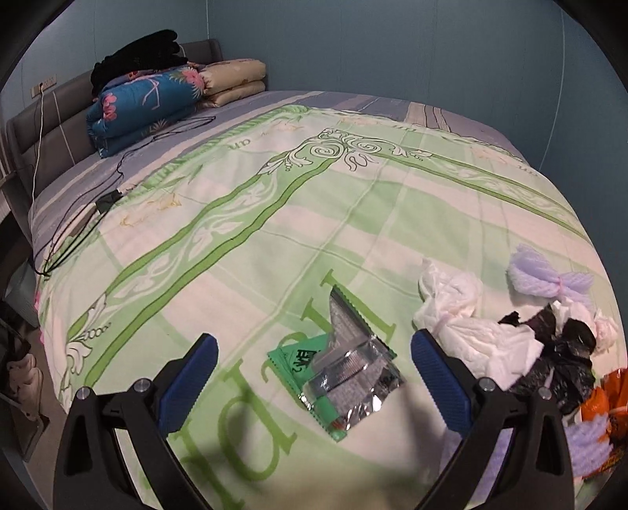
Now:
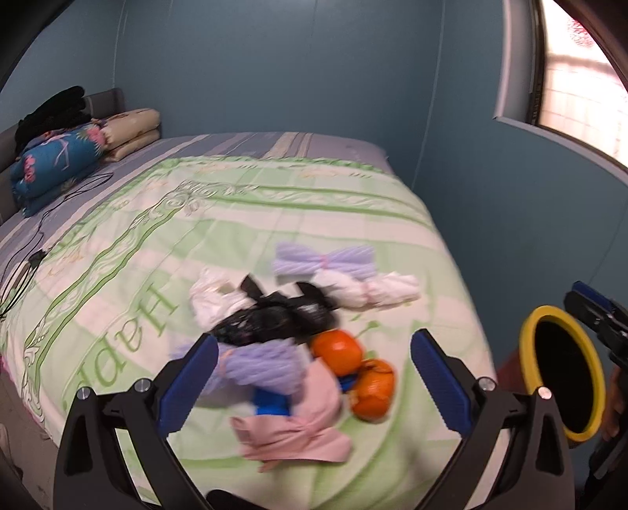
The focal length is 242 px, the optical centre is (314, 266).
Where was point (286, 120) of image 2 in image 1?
[412, 90]
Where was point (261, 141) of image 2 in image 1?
[389, 105]
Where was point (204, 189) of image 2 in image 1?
[362, 142]
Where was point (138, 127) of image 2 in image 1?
[243, 75]
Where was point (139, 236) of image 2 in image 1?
[282, 186]
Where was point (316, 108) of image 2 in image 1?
[445, 83]
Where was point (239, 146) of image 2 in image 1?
[368, 106]
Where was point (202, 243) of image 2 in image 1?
[397, 216]
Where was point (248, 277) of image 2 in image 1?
[547, 308]
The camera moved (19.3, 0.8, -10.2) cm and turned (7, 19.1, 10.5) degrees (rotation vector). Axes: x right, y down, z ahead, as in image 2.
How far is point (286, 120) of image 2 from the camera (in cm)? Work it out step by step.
Same point in image 1: (412, 90)
Lens distortion: too large to triangulate
Estimated depth ≈ 145.5 cm
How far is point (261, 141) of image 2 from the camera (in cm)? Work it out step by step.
Same point in image 1: (389, 105)
Lens distortion: too large to triangulate
Estimated depth ≈ 124.5 cm
